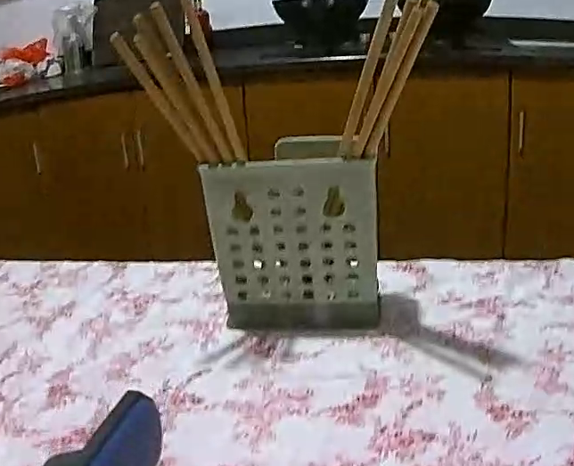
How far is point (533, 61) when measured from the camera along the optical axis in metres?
1.364

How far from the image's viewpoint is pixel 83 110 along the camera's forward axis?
170.1 centimetres

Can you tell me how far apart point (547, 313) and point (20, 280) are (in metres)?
0.575

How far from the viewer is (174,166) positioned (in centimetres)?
170.4

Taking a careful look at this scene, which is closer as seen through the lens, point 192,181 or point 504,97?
point 504,97

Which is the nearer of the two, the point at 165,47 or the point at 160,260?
the point at 165,47

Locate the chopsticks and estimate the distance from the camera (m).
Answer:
(187, 84), 0.369 m

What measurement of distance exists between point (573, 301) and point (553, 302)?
0.020m

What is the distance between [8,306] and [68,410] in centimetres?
22.5

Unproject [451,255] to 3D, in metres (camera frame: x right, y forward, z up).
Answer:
(0.505, 1.636, -0.068)

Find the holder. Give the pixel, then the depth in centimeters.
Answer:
(300, 244), 42.9 centimeters

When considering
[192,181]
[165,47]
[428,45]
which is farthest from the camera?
[192,181]

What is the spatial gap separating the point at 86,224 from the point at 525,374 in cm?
175.1

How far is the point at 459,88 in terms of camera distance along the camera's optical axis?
1.439m

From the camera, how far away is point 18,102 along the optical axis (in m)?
1.750

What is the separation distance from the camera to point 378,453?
31.0 cm

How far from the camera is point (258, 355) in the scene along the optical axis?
42.7cm

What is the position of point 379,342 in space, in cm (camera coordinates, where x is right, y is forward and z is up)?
(7.2, 42.3, -8.7)

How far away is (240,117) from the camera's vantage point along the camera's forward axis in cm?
160.5
